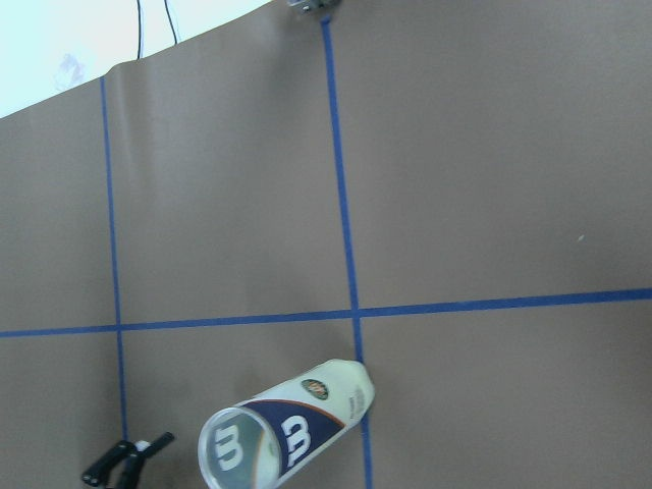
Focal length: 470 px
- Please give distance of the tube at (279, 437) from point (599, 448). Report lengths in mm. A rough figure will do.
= 305
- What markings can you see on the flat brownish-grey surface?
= It has straight blue lines that cross each other to form a grid.
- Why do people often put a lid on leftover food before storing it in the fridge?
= A lid helps keep the food from drying out and stops smells from spreading.
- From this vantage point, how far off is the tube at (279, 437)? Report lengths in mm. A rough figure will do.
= 365
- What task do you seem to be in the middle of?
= I seem to be reaching toward a container lying on its side, perhaps to pick it up.
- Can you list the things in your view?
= I can see a white and dark blue cylindrical container, a brownish-grey surface with blue lines, a small dark object at the lower left, a bit of a grey object at the top edge, and thin dark cords over a white area.
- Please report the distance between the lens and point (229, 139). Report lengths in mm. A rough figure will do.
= 635
